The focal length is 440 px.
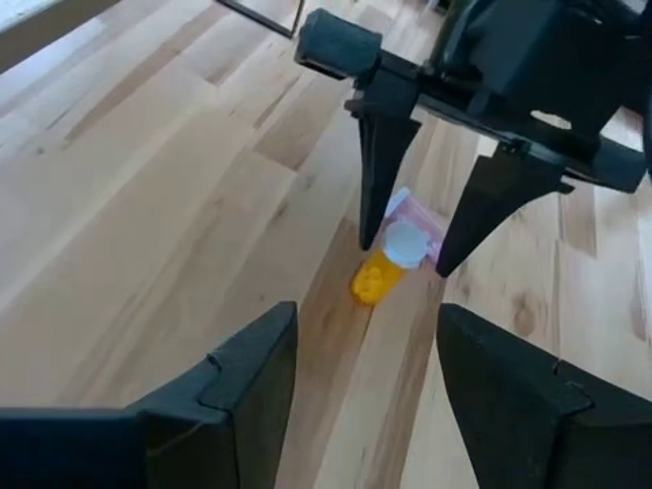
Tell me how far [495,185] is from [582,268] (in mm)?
205

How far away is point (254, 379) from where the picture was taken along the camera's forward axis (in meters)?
0.066

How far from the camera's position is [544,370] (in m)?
0.071

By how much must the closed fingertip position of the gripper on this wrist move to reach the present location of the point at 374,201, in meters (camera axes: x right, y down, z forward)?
(0.013, -0.042, 0.122)

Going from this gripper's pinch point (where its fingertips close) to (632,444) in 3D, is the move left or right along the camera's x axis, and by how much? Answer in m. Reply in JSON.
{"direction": "right", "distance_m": 0.022}

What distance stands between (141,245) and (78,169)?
6.8 centimetres

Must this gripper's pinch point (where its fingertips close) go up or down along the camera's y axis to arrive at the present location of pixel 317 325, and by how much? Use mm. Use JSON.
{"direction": "down", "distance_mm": 30}

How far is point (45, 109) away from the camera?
0.964 feet

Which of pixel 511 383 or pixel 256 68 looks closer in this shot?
pixel 511 383

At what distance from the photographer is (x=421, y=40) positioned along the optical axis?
19.60 inches

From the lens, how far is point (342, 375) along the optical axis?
257 millimetres

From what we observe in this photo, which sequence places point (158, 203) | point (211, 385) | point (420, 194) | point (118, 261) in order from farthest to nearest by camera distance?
point (420, 194), point (158, 203), point (118, 261), point (211, 385)

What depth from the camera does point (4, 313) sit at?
222 millimetres

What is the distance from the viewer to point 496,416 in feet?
0.252

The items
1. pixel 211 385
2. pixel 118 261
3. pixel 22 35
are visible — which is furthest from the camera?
pixel 118 261

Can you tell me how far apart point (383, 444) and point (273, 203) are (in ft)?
0.558

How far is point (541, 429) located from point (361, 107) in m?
0.174

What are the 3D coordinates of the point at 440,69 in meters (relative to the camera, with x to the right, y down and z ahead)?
(0.052, -0.079, 0.198)

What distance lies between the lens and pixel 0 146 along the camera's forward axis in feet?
0.886

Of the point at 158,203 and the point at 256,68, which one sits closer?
the point at 158,203

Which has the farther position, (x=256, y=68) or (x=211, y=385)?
(x=256, y=68)

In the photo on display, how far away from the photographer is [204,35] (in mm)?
385

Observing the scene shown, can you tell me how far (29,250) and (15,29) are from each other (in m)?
0.150

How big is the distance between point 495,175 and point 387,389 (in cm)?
13.6

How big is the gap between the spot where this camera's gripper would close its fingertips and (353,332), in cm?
16.9

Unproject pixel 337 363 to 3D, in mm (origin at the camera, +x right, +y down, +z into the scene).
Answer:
(7, 71, 261)

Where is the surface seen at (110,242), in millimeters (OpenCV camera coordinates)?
(-125, -1, 258)
